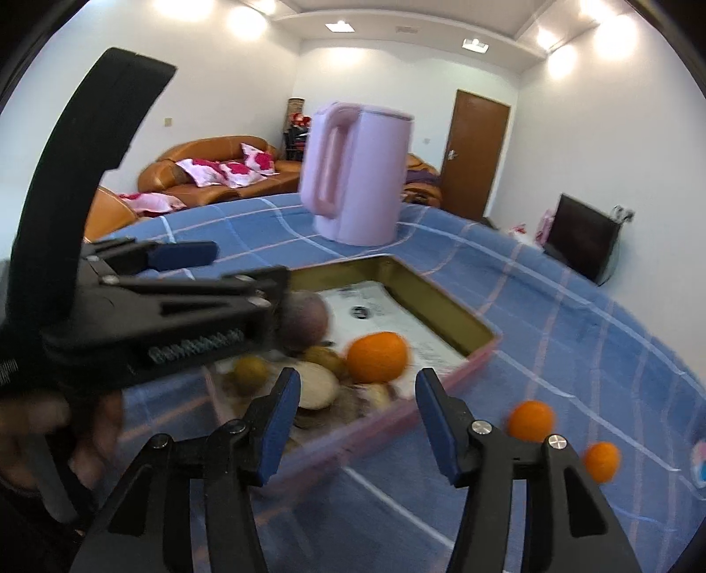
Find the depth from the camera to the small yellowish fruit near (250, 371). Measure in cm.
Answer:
16.2
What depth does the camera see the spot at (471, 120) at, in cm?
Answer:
315.0
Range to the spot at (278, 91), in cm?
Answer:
306.6
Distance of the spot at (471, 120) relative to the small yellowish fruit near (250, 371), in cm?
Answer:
449.8
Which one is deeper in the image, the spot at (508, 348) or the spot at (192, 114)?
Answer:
spot at (192, 114)
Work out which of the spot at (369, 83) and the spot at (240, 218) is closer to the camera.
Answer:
spot at (240, 218)
